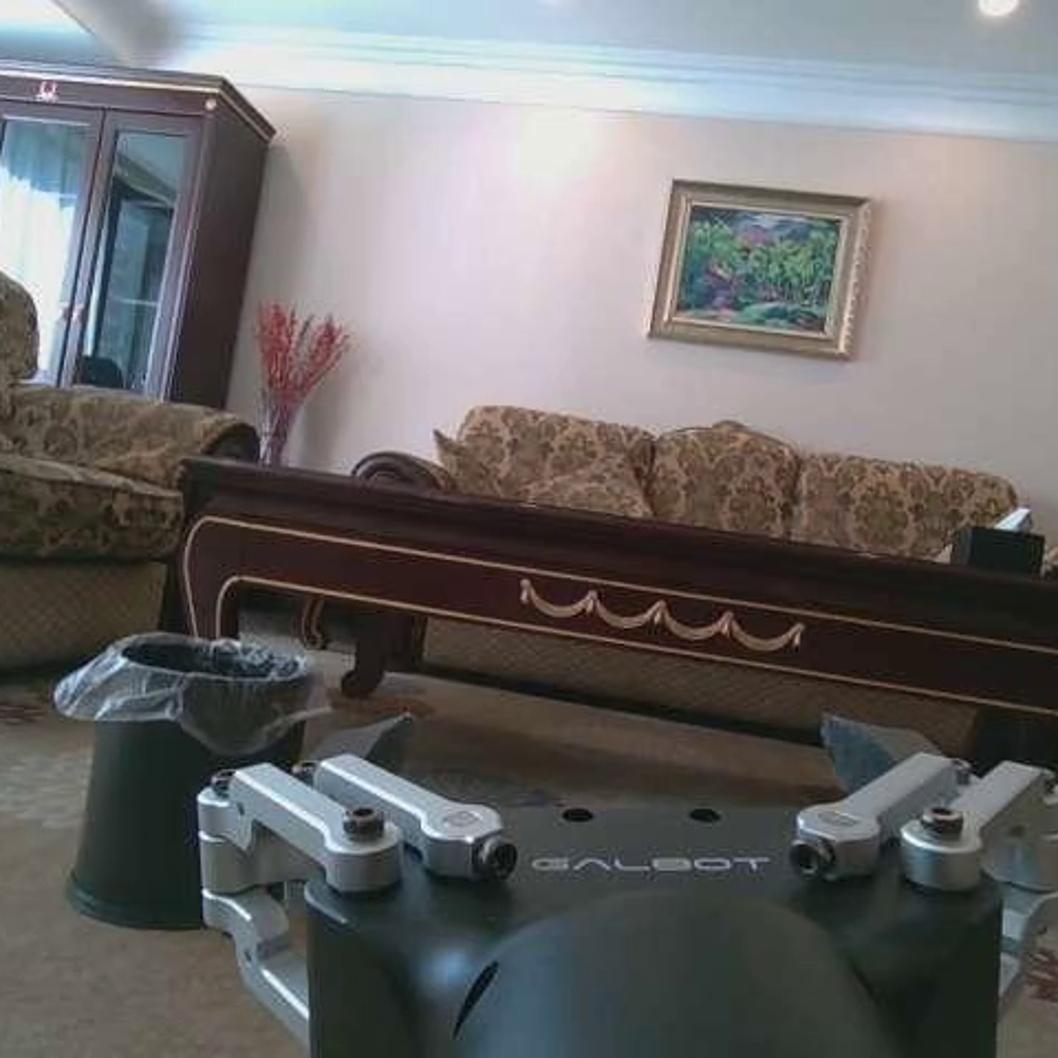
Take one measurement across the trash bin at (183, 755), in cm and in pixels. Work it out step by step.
True size ≈ 33.4 cm
Edges: (164, 928), (197, 639)
Size in the image = √((197 - 164)² + (928 - 639)²) = 291 px
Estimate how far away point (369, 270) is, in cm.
372.1
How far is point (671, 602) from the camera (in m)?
1.384
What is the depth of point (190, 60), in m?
3.900
